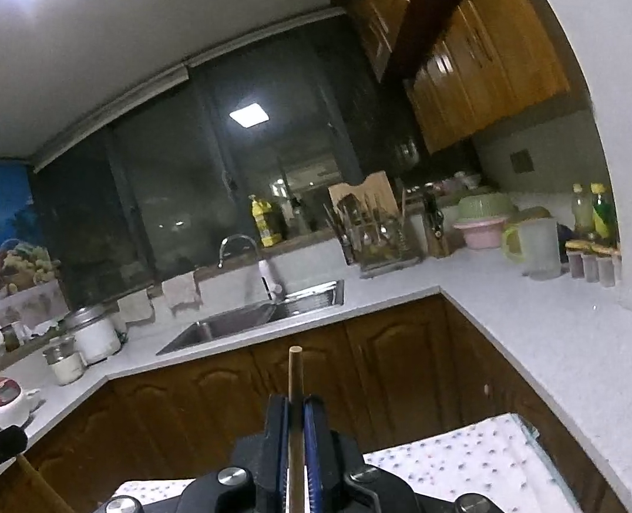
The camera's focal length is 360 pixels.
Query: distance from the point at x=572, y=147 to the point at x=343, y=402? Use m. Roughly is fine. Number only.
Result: 1.2
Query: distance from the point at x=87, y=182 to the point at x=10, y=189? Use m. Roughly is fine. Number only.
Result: 0.6
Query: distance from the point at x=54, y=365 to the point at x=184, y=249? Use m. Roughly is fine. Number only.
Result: 1.0
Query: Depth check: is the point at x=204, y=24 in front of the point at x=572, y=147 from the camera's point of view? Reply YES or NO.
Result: NO.
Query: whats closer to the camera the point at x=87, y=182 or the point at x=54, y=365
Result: point at x=54, y=365
